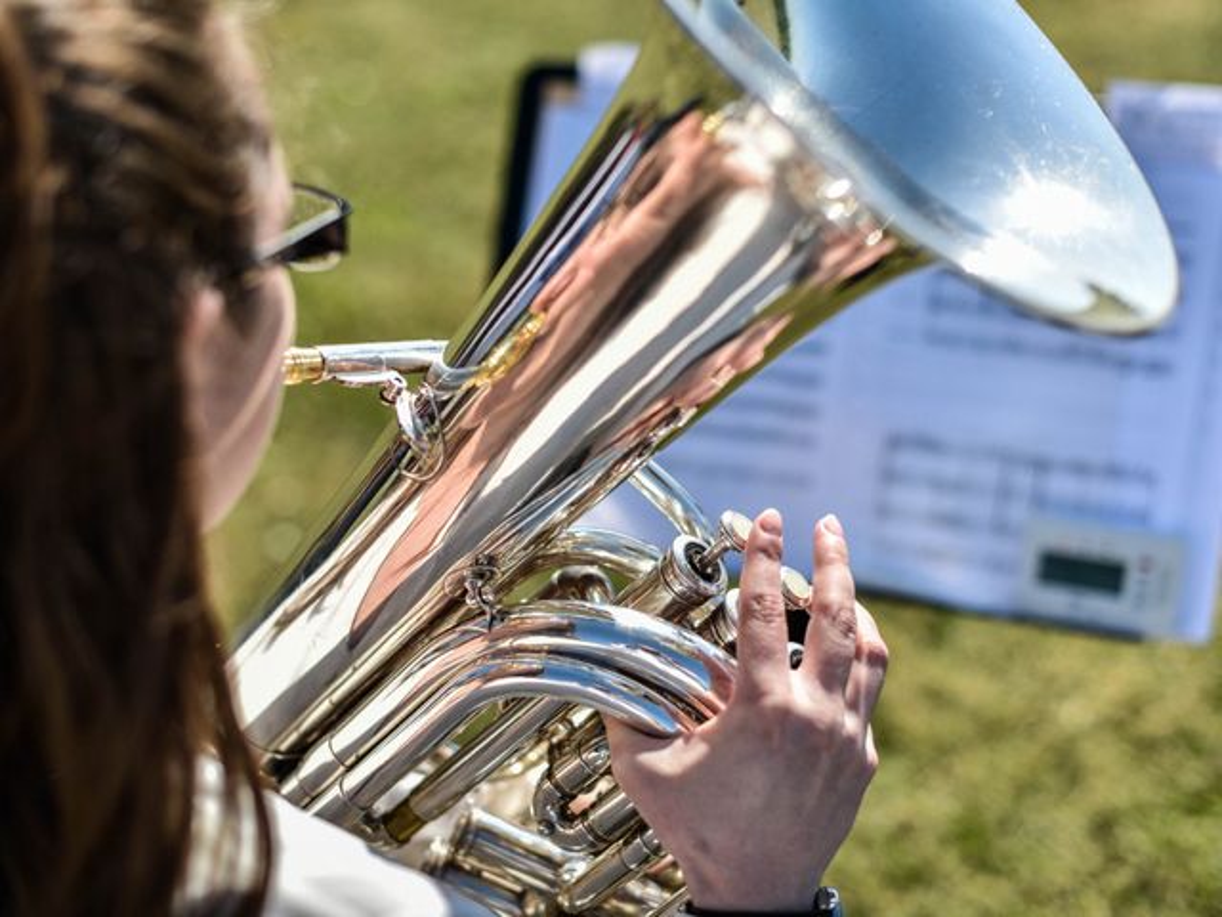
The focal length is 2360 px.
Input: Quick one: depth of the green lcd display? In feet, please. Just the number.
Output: 4.4
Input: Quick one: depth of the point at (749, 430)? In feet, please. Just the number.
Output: 4.4
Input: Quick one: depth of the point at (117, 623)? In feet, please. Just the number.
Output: 2.2
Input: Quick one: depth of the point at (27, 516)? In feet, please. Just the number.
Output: 2.2
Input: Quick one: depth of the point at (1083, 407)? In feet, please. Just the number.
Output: 4.3
